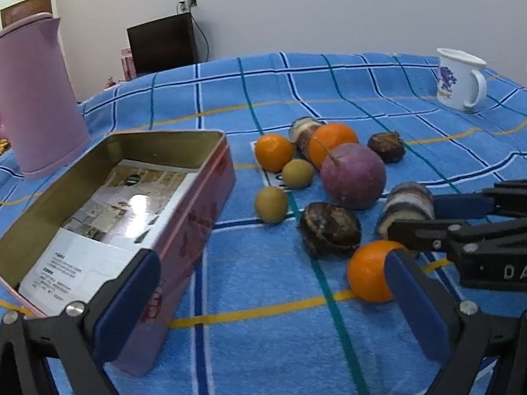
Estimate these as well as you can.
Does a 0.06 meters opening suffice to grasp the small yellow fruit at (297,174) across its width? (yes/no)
yes
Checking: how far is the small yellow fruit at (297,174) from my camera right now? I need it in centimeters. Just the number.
22.7
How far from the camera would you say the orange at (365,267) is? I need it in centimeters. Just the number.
13.1
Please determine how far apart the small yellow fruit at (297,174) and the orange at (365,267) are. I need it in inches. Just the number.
4.4
